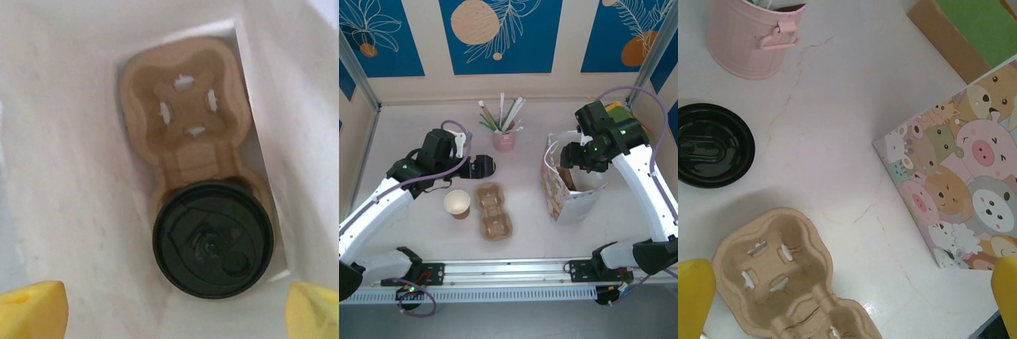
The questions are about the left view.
Find: distance between gripper tips and the tray seen at <183, 106>. In cm, please. Tell me briefly. Answer: 26.2 cm in a straight line.
Tell me how much farther the gripper must advance to line up with the bag seen at <51, 167>. In cm, please. Tell me briefly. Answer: 8.6 cm forward.
Estimate the left/right move needed to align the gripper with the bag seen at <51, 167>. In cm, please. Tell me briefly. Answer: Something like 6.3 cm to the left.
